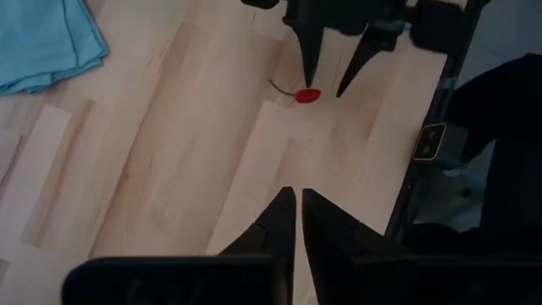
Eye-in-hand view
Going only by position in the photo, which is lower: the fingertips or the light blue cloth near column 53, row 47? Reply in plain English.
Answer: In the photo, the fingertips appear lower than the light blue cloth near column 53, row 47.
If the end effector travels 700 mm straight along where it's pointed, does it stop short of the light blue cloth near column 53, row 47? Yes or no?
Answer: no
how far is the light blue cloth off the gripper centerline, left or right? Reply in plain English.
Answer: 296 mm to the left, more or less.
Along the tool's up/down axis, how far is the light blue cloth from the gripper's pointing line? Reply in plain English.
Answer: 67 mm up.
